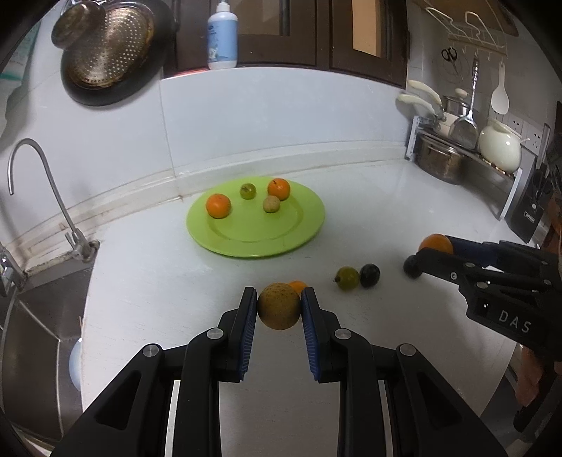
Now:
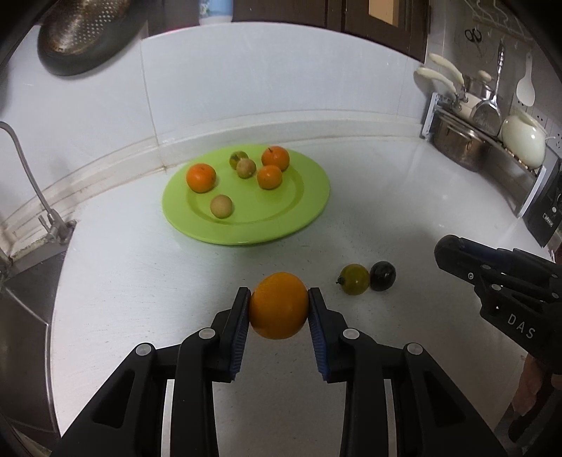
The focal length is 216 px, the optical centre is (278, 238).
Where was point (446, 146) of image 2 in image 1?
[428, 164]
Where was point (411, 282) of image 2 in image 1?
[394, 280]
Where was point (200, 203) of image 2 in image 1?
[218, 226]
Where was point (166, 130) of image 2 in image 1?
[182, 164]
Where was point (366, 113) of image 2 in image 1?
[354, 142]
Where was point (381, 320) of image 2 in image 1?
[371, 308]
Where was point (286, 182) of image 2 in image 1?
[288, 208]
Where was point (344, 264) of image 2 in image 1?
[338, 268]
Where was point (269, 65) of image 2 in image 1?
[269, 106]
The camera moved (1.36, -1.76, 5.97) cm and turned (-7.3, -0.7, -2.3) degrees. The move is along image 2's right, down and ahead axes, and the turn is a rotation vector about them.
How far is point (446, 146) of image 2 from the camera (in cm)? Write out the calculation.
In image 1: (428, 164)
Lens distortion: too large to triangulate
Depth by eye ≈ 43.5 cm
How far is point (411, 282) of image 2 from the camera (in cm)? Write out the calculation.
In image 1: (394, 280)
Lens distortion: too large to triangulate
Depth by eye ≈ 19.0 cm
